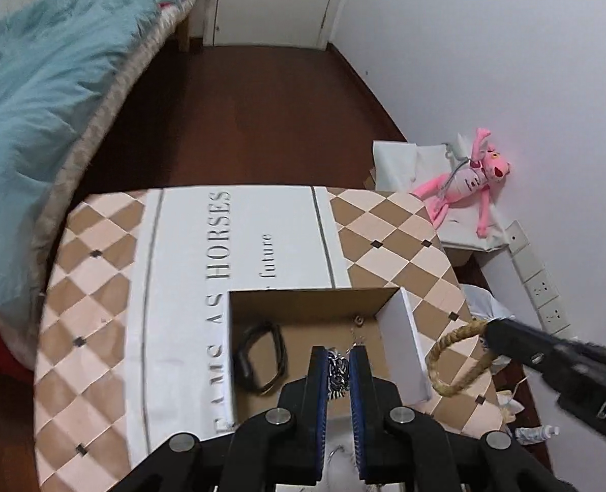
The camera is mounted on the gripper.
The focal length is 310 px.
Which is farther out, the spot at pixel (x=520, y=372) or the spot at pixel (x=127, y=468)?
spot at pixel (x=520, y=372)
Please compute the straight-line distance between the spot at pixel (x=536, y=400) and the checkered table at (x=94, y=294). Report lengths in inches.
42.3
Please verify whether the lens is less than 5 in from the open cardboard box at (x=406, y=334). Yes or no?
no
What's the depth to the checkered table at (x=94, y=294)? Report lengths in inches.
12.3
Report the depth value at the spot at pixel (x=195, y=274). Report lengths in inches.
13.9
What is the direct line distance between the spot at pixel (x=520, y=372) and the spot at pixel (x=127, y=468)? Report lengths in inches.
39.1
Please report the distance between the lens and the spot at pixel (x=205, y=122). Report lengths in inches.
50.4
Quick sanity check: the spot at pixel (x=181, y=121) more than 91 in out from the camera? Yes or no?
no
